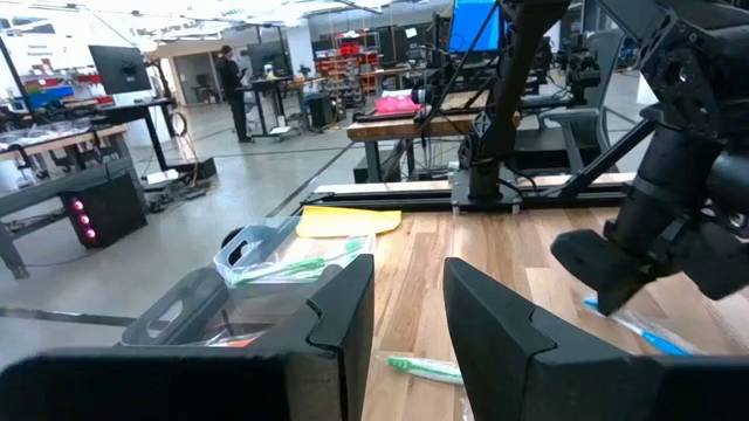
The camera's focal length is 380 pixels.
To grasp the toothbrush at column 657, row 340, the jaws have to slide right.
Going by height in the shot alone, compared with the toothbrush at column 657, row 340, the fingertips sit higher.
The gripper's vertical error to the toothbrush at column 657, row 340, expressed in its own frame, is 19.8 centimeters down.
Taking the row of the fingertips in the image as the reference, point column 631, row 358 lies below it.
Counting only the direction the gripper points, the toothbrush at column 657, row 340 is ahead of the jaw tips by 22.1 centimeters.
